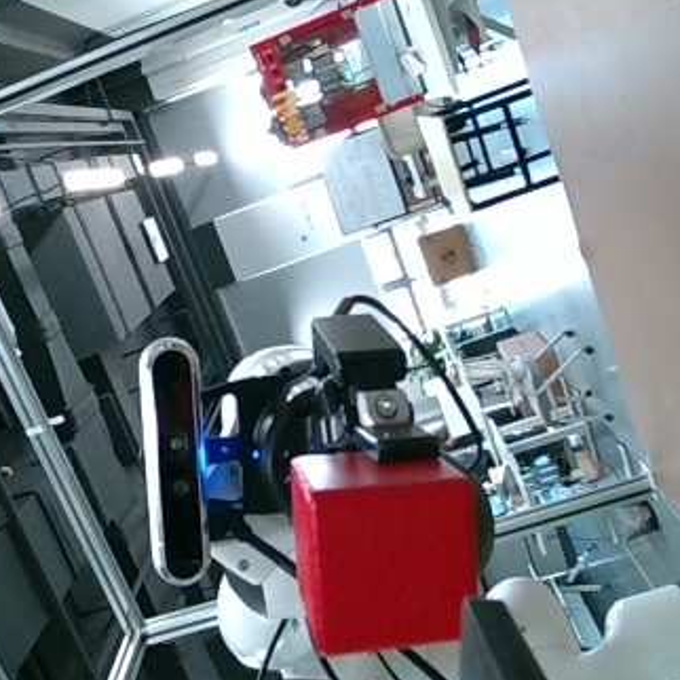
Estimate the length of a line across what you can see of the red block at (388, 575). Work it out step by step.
Real size: about 6.5 cm
Opposite edges: (380, 464), (394, 649)
Size in the image = sqrt((394 - 380)^2 + (649 - 464)^2) = 186 px
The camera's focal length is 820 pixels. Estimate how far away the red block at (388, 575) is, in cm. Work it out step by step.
Distance from the camera = focal length * real size / size in the image = 820 * 6.5 / 186 = 28.7 cm
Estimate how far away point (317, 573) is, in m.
0.289
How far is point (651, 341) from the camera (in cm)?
133.8
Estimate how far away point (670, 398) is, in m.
1.338
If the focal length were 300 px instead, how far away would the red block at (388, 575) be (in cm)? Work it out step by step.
Distance from the camera = focal length * real size / size in the image = 300 * 6.5 / 186 = 10.5 cm
